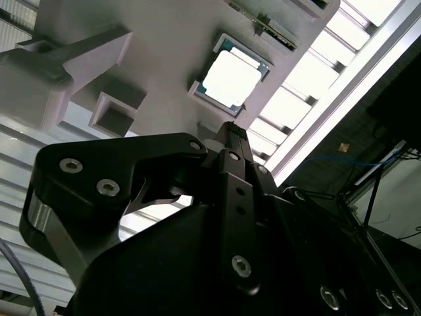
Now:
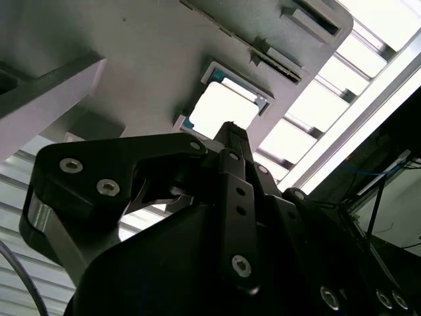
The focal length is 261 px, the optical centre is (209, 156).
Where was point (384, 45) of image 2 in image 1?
[368, 22]
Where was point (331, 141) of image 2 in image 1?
[324, 108]
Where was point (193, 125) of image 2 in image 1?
[205, 89]
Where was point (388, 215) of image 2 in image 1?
[385, 206]
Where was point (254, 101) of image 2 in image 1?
[258, 68]
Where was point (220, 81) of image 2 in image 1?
[229, 50]
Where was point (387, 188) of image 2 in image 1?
[384, 179]
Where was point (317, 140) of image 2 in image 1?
[311, 107]
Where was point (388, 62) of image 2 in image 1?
[371, 36]
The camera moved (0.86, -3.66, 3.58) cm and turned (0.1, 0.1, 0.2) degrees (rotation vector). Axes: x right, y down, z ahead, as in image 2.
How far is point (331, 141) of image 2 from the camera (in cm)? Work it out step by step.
Same point in image 1: (324, 108)
Lens distortion: small
With the camera's turn undone = (324, 108) rotated by (-0.1, -0.1, -0.2) degrees = (323, 108)
Parallax in y = 108 − 141 = -33 px
Pixels from centre = 108 − 156 = -48 px
Depth = (focal length × move down − pixels from centre × move ahead) / parallax = (261 × (-3.66) − (-48) × 3.58) / (-33) = (-955.26 − (-171.84)) / (-33) = -783.42 / (-33) = 23.7 cm
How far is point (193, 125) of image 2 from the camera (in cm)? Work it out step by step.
Same point in image 1: (205, 89)
Lens distortion: small
With the camera's turn undone = (205, 89) rotated by (-0.1, -0.1, -0.2) degrees = (204, 89)
Parallax in y = 89 − 125 = -36 px
Pixels from centre = 89 − 156 = -67 px
Depth = (focal length × move down − pixels from centre × move ahead) / parallax = (261 × (-3.66) − (-67) × 3.58) / (-36) = (-955.26 − (-239.86)) / (-36) = -715.4 / (-36) = 19.9 cm
